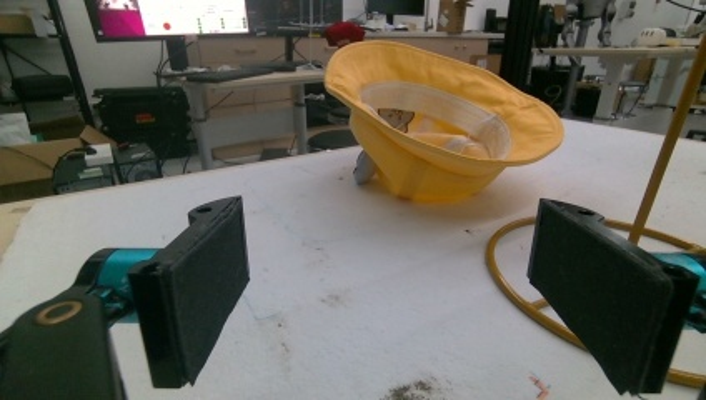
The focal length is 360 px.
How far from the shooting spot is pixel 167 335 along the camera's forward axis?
64mm

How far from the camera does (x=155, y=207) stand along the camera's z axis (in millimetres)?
323

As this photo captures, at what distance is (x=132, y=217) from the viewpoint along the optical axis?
30.4 cm

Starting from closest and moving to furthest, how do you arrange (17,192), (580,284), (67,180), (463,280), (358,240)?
(580,284) < (463,280) < (358,240) < (67,180) < (17,192)

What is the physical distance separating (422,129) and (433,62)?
77 millimetres

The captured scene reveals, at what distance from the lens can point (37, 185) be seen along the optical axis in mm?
1486

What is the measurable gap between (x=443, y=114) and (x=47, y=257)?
380 mm

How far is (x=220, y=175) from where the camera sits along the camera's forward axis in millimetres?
398

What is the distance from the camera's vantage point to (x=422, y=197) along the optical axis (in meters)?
0.323

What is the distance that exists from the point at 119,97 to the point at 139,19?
104.0cm

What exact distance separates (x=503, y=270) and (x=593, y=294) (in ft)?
0.542

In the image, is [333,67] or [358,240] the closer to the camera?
[358,240]

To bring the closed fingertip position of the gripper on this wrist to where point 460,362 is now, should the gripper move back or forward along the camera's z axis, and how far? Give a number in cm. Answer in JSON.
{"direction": "forward", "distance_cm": 5.3}

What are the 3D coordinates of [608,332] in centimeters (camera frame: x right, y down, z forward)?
(5.2, 2.7, 7.2)

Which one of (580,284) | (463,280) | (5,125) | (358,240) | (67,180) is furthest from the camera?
(5,125)

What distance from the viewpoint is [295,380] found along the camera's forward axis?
157mm

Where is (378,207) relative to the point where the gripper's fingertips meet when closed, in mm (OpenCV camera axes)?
(13, -1, 209)

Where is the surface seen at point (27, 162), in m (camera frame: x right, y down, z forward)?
(-1.422, -0.164, 1.564)

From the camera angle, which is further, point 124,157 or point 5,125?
point 5,125

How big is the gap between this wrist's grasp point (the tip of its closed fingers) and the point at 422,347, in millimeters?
91

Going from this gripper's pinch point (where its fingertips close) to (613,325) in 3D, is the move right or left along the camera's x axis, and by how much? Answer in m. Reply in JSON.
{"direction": "right", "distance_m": 0.042}

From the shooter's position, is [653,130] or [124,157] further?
[653,130]

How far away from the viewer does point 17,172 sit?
1558 mm

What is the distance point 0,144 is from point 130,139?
2.331 ft

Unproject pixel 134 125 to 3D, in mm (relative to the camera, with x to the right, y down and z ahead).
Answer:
(-1451, -491, 2377)

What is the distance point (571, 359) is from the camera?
0.167 m

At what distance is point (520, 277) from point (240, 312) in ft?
0.555
